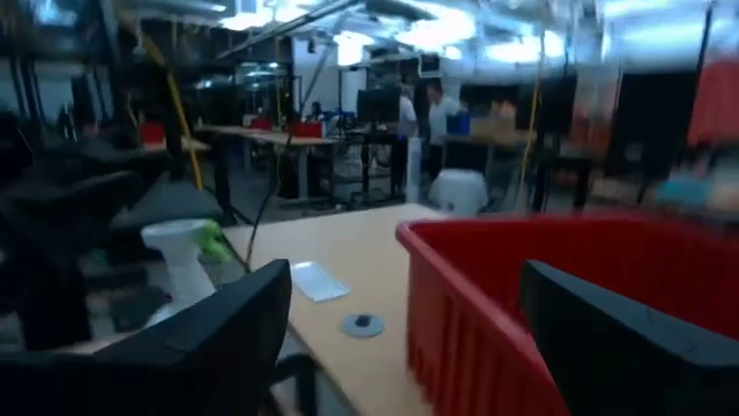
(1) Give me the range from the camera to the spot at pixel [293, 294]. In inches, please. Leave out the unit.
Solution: 29.0
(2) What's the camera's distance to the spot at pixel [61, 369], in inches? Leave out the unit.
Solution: 1.4
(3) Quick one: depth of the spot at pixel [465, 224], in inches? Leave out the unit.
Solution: 21.9
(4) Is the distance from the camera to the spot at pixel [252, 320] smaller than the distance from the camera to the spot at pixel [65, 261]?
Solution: Yes
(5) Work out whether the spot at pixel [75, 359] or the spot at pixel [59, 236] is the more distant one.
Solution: spot at pixel [59, 236]
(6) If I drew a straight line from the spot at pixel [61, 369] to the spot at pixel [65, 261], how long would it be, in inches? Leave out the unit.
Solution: 11.3
